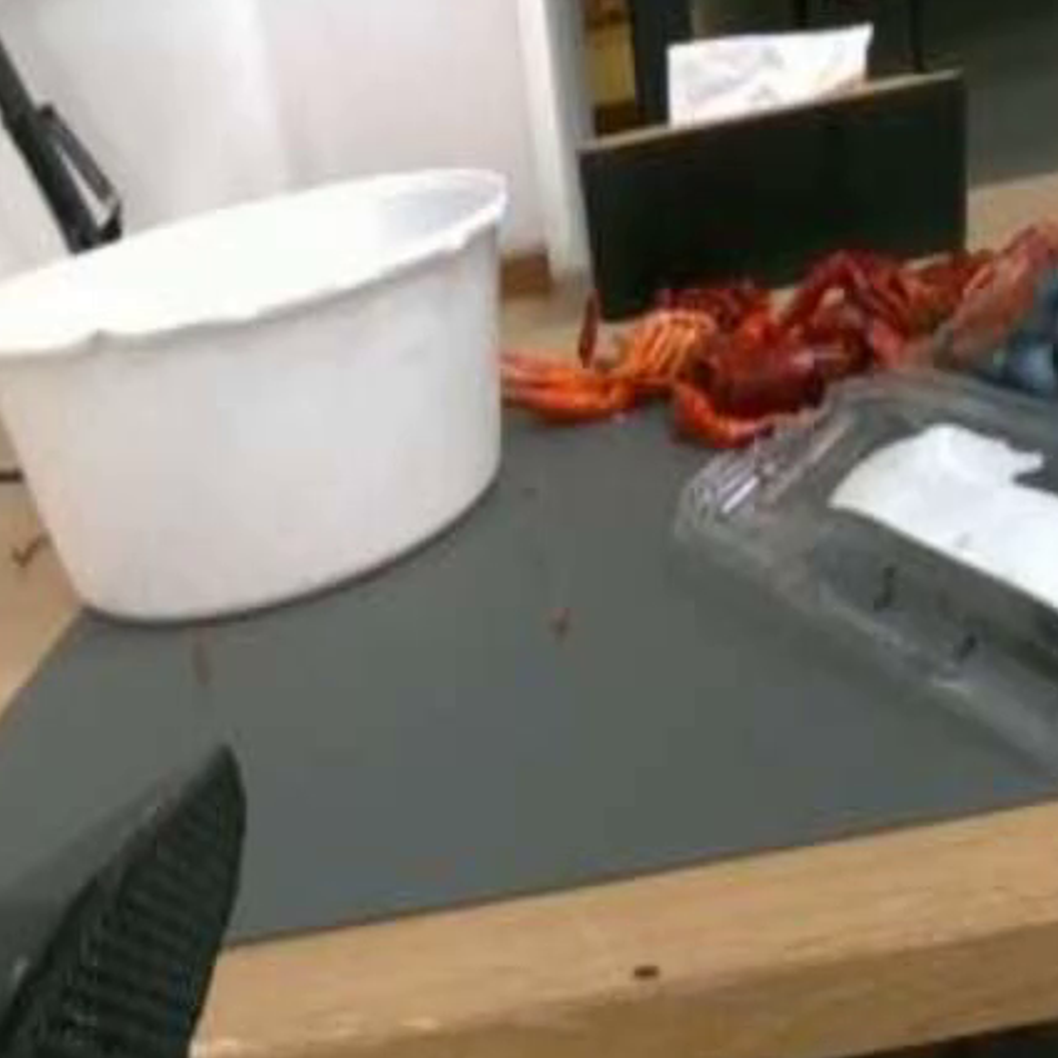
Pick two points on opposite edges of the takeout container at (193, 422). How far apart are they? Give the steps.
True span ≈ 18.3 cm
Opposite edges: (26, 476), (496, 327)
Span in pixels = √((496 - 26)² + (476 - 327)²) = 493 px
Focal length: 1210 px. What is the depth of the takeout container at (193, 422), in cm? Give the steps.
Distance = focal length · true span / span in pixels = 1210 · 18.3 / 493 = 44.9 cm
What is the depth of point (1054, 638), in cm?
31.9
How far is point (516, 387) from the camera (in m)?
0.59
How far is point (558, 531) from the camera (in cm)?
47.6
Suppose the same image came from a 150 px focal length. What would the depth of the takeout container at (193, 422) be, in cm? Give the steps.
Distance = focal length · true span / span in pixels = 150 · 18.3 / 493 = 5.6 cm
